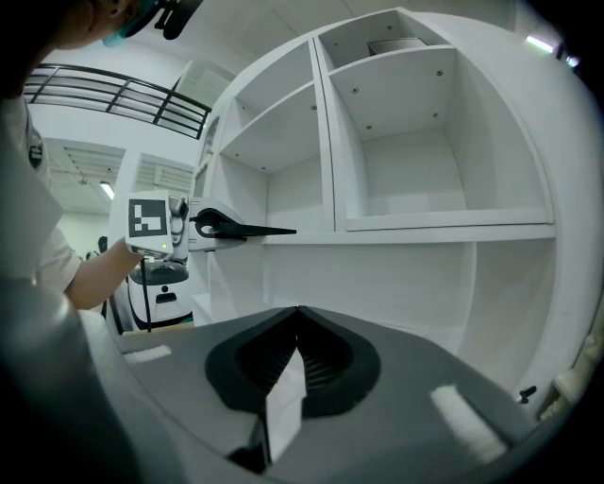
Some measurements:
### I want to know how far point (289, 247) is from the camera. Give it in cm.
52.8 cm

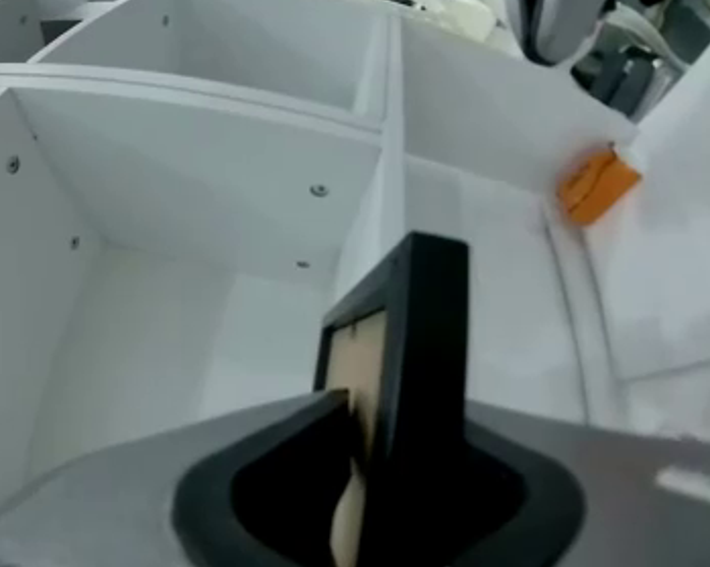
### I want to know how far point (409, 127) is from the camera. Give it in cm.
49.8 cm

